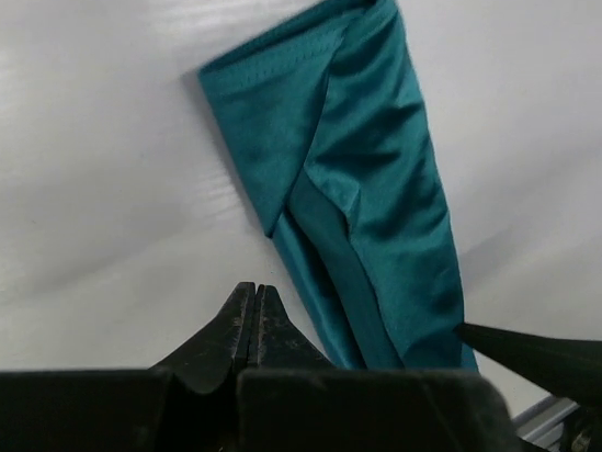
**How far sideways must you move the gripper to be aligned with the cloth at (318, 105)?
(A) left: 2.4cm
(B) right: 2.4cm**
(B)

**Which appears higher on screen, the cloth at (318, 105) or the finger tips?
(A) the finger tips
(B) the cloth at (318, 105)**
(B)

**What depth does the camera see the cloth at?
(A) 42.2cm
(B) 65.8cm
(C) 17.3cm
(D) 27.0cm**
(C)

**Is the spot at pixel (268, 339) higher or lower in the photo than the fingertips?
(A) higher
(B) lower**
(B)

